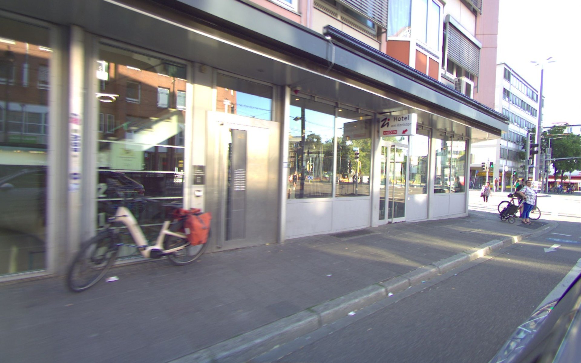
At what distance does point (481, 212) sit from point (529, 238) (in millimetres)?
5871

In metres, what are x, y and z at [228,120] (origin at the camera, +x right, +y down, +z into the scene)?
(-0.98, -0.93, 5.06)

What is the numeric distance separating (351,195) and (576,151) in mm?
63264

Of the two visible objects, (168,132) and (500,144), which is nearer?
(168,132)

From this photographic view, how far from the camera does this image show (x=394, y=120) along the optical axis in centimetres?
760

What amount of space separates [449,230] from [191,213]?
22.5 ft

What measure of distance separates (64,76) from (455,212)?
1226 cm

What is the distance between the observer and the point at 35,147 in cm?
375

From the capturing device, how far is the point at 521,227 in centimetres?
976

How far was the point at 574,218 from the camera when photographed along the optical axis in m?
13.1

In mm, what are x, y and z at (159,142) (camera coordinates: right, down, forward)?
(-1891, -509, 4482)

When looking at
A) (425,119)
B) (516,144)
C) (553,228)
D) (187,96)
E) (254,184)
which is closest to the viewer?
(187,96)

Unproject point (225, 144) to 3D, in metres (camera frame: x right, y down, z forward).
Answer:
(-1.01, -0.54, 4.99)

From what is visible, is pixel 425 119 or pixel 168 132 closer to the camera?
pixel 168 132

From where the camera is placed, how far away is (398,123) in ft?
24.8

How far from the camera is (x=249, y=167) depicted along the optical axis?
542 centimetres

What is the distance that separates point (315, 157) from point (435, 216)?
15.5 feet

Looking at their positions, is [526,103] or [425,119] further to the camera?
[526,103]

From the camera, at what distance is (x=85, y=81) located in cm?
382

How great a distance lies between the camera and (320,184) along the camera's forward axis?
898 cm

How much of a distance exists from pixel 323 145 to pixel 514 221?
444 inches

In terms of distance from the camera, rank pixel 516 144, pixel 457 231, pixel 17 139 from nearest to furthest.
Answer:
1. pixel 17 139
2. pixel 457 231
3. pixel 516 144

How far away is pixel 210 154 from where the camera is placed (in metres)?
4.97
